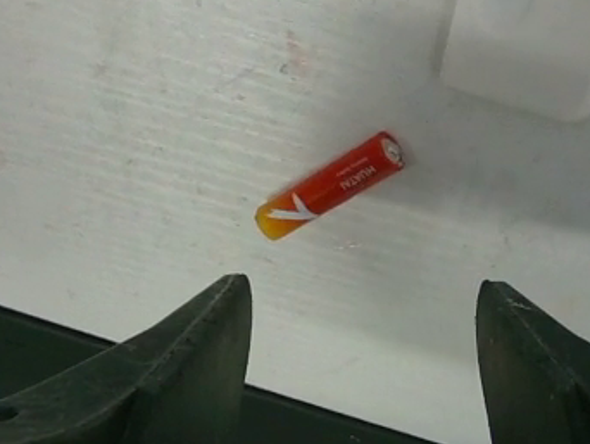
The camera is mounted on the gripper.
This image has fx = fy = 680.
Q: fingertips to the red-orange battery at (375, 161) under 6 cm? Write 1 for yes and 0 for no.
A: 1
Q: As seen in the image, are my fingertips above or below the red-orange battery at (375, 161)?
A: below
